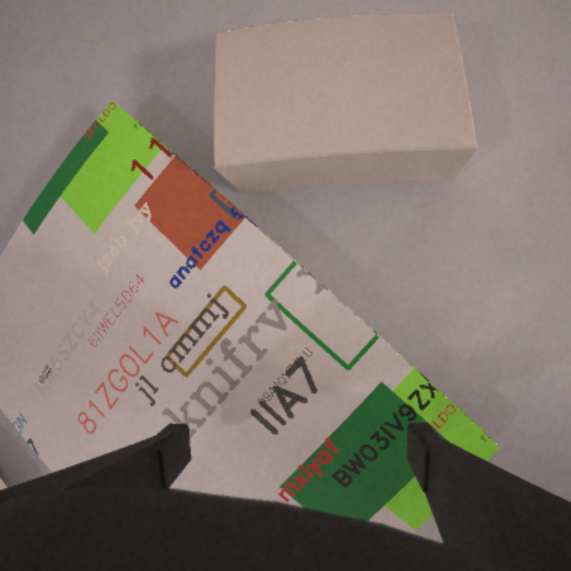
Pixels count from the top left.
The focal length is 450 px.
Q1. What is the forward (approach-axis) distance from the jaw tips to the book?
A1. Something like 0.9 inches.

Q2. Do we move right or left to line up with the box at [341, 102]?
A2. Easy: right.

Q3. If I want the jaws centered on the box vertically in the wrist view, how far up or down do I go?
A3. Around 4.7 inches up, I think.

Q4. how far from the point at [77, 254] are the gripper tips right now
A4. Estimated at 4.9 inches.

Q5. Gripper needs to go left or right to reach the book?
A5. Looks like left.

